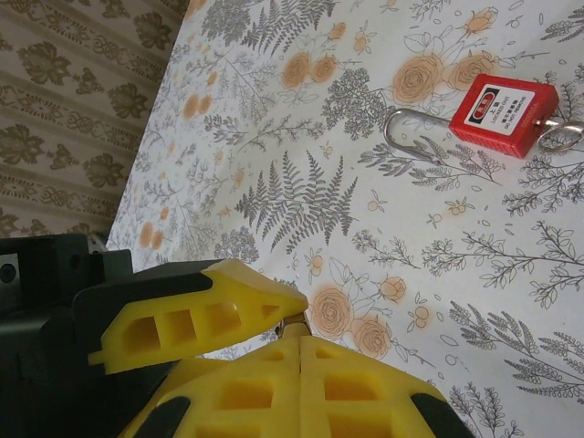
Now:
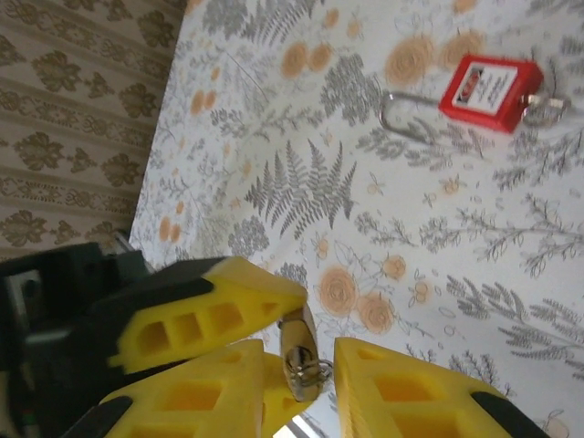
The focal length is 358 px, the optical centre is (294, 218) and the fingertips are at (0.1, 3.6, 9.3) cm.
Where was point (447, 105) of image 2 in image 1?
[459, 124]
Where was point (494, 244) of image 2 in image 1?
[502, 270]
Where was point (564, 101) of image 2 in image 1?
[581, 128]
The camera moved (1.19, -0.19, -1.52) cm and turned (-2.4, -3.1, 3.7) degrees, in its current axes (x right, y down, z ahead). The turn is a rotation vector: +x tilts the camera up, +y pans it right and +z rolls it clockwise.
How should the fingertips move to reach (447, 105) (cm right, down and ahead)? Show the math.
In image 1: (459, 124)
Lens distortion: small
Without the rotation = (459, 124) rotated by (2.4, 3.1, -3.7) degrees = (478, 93)
Shift in x = 478 − 447 = 31 px
Pixels from centre = 478 − 294 = 184 px
Depth = (focal length × move right − pixels from centre × move ahead) ÷ shift = (358 × 1.19 − 184 × (-1.52)) ÷ 31 = (426.02 − (-279.68)) ÷ 31 = 705.7 ÷ 31 = 22.8 cm
Right of the camera = (x − centre x) × depth ÷ focal length = (447 − 294) × 22.8 ÷ 358 = 9.7 cm
Down from the camera = (y − centre y) × depth ÷ focal length = (105 − 218) × 22.8 ÷ 358 = -7.2 cm
From the fingertips = (right, down, depth) − fingertips = (9.7, -7.2, 22.8) − (0.1, 3.6, 9.3) = (9.6, -10.8, 13.5) cm
Between the fingers? no
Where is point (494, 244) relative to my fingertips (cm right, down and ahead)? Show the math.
In image 1: (502, 270)
Lens distortion: small
Without the rotation = (502, 270) rotated by (2.4, 3.1, -3.7) degrees = (530, 242)
Shift in x = 530 − 494 = 36 px
Pixels from centre = 530 − 294 = 236 px
Depth = (focal length × move right − pixels from centre × move ahead) ÷ shift = (358 × 1.19 − 236 × (-1.52)) ÷ 36 = (426.02 − (-358.72)) ÷ 36 = 784.74 ÷ 36 = 21.8 cm
Right of the camera = (x − centre x) × depth ÷ focal length = (494 − 294) × 21.8 ÷ 358 = 12.2 cm
Down from the camera = (y − centre y) × depth ÷ focal length = (244 − 218) × 21.8 ÷ 358 = 1.6 cm
From the fingertips = (right, down, depth) − fingertips = (12.2, 1.6, 21.8) − (0.1, 3.6, 9.3) = (12.1, -2.0, 12.5) cm
Between the fingers? no
